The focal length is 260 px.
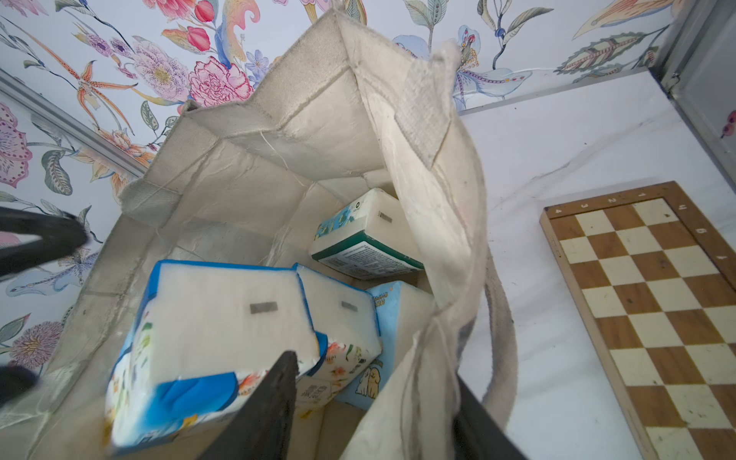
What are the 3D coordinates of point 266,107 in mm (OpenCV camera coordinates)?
(-66, -75, 182)

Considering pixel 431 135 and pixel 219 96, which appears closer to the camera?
pixel 431 135

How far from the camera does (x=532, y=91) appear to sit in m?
0.46

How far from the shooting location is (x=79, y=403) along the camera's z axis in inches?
7.12

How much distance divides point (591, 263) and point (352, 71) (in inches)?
11.64

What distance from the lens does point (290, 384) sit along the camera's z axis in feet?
0.29

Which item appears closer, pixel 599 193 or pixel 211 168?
pixel 211 168

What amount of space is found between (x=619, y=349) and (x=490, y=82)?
41.1 centimetres

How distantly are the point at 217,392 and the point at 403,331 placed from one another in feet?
0.45

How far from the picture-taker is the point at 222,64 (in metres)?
0.49

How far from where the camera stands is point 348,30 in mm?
142

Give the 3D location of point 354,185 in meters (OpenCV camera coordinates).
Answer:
(-0.006, -0.039, 0.303)

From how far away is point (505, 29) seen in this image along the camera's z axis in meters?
0.40

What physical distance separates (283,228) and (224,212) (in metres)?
0.07

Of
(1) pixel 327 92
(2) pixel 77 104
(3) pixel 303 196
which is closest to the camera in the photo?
(1) pixel 327 92

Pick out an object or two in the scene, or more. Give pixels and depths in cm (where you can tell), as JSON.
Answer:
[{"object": "bag wall", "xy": [430, 239]}, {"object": "wooden chessboard", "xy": [645, 299], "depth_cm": 23.8}]

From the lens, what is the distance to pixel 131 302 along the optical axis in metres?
0.22

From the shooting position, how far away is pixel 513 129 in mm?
412
